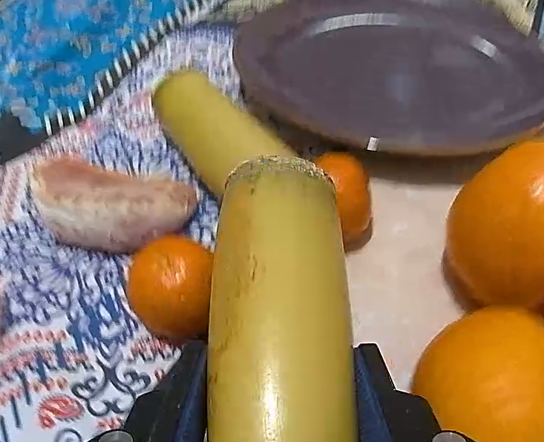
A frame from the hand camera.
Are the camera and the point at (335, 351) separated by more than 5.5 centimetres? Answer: Yep.
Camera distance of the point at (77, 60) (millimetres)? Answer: 321
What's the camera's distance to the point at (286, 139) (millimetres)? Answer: 233
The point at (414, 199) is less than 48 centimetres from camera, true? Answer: Yep.
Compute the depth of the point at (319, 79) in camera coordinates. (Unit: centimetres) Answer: 25.3
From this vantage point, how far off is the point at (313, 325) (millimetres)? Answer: 98
